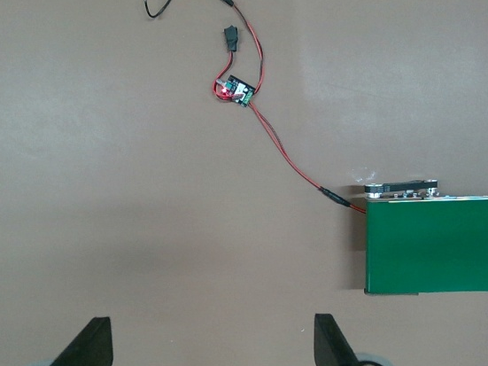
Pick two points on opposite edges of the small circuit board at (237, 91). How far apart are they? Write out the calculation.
True size ≈ 5.0 cm
Endpoints: (224, 84), (251, 98)
Size in the image = √((251 − 224)² + (98 − 84)²) = 30 px
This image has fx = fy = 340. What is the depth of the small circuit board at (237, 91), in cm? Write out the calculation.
Depth = focal length × true size / size in the image = 340 × 5.0 / 30 = 56.7 cm
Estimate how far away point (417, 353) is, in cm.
63.0
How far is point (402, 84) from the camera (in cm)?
56.2
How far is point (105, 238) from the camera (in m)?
0.633
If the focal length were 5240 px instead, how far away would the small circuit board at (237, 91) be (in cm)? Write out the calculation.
Depth = focal length × true size / size in the image = 5240 × 5.0 / 30 = 873.3 cm
